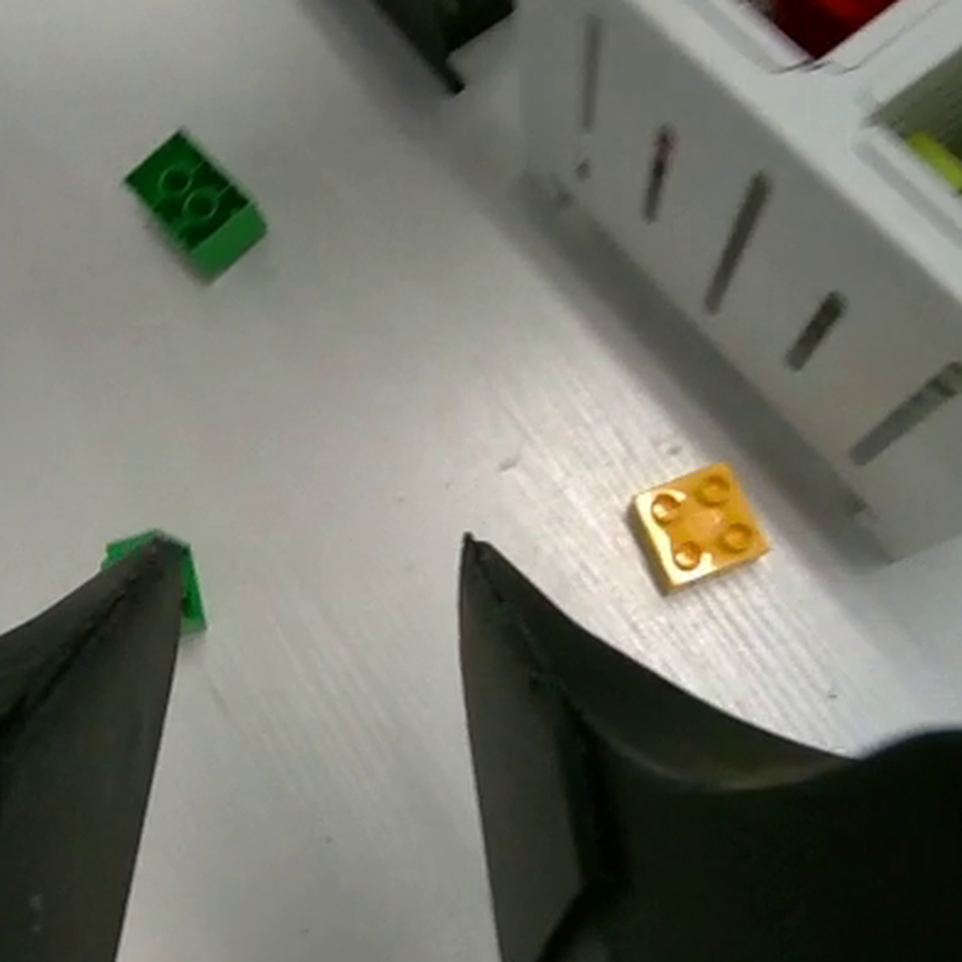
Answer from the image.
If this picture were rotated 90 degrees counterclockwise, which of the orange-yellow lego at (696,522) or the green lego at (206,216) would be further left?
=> The green lego.
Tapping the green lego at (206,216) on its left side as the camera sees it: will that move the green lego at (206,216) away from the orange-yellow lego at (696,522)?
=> No.
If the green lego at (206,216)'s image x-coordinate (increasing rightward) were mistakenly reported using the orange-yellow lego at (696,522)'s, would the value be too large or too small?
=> Too large.
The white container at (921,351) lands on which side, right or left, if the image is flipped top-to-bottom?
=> Right.
